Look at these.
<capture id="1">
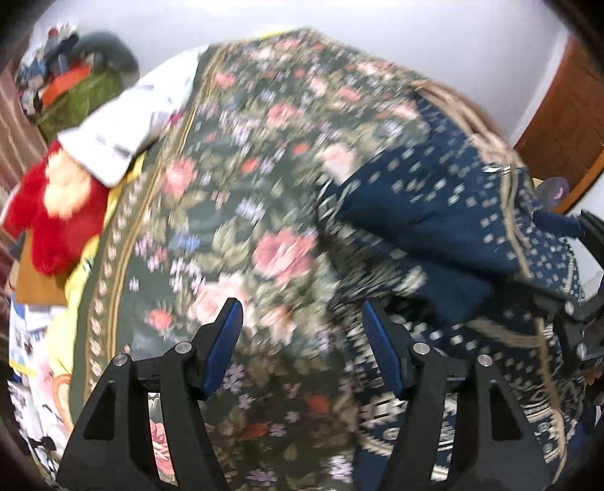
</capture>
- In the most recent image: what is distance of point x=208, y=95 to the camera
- 0.335 m
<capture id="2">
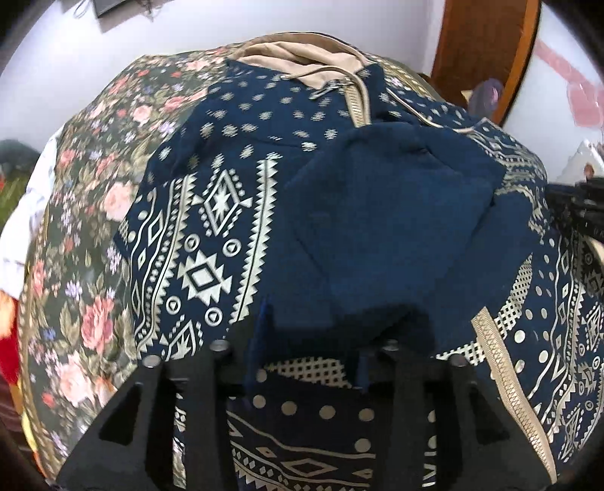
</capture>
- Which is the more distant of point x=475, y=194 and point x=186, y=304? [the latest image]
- point x=186, y=304
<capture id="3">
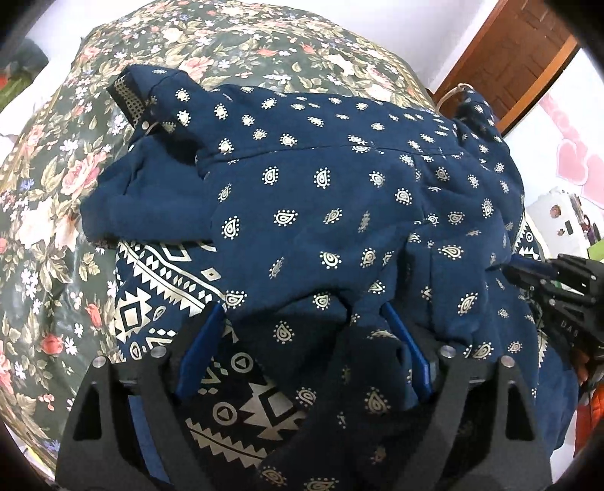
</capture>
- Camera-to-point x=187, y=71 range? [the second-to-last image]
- 0.361 m
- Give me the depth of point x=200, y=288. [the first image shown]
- 0.189 m
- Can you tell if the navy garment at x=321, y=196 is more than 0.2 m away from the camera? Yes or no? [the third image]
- no
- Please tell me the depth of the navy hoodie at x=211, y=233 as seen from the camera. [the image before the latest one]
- 0.155 m
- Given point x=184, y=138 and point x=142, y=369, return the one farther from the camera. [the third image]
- point x=184, y=138
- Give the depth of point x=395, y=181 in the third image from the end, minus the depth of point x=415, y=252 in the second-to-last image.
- 0.119 m
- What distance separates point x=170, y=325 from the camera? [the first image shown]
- 0.159 m
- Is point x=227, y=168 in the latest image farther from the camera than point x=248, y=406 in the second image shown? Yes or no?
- yes
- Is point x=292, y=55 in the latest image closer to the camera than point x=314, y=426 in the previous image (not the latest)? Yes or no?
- no
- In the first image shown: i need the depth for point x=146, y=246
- 0.190 m
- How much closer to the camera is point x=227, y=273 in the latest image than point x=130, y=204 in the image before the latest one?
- 0.082 m
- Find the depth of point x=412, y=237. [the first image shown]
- 0.182 m
